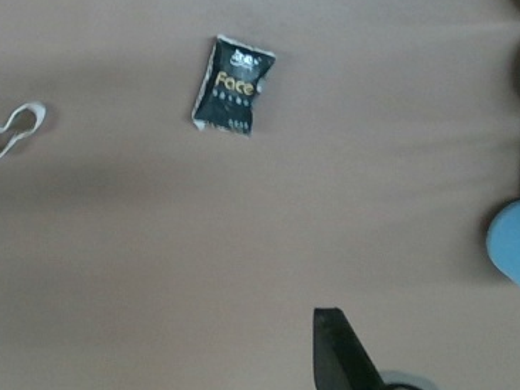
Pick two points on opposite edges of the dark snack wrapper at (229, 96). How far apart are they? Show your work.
Physical size ≈ 7.4 cm
Edges: (219, 128), (246, 46)
Apparent size = √((246 − 219)² + (128 − 46)²) = 86 px
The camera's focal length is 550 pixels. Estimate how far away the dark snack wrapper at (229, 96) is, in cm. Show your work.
Depth = focal length × physical size ÷ apparent size = 550 × 7.4 ÷ 86 = 47.3 cm
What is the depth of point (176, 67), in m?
0.475
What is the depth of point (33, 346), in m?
0.531
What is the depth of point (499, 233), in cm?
48.2
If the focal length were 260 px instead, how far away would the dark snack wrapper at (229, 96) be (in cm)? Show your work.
Depth = focal length × physical size ÷ apparent size = 260 × 7.4 ÷ 86 = 22.4 cm
